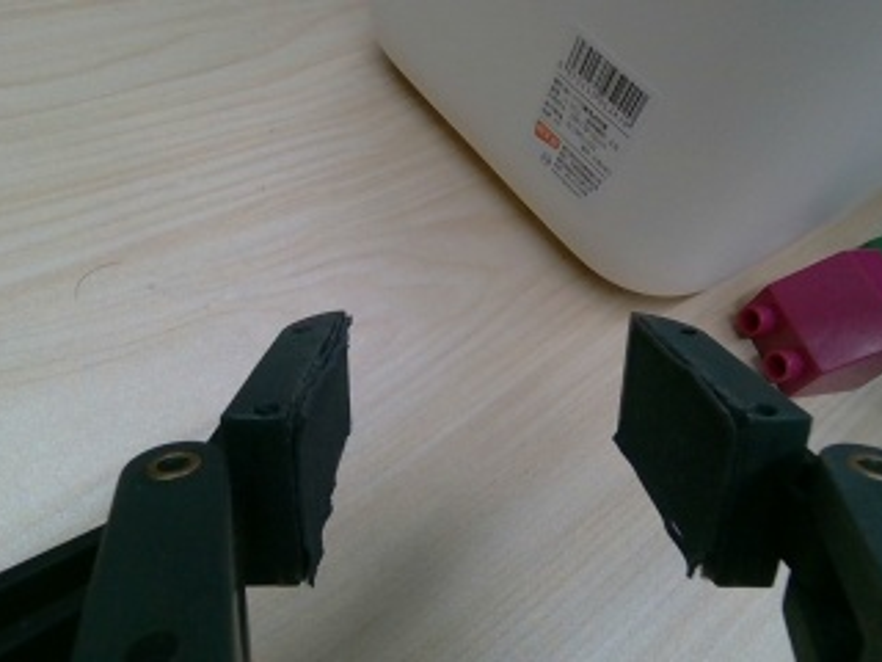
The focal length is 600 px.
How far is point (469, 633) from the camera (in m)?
0.12
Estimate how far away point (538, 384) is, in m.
0.16
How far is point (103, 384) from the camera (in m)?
0.14
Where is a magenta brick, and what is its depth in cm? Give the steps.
Location: (839, 324)
Opposite edges: (805, 270), (868, 380)
Size in the image = √((868 - 805)² + (380 - 270)²) = 127 px
Real size ≈ 3.7 cm
Distance from the camera = focal length × real size / size in the image = 600 × 3.7 / 127 = 17.5 cm
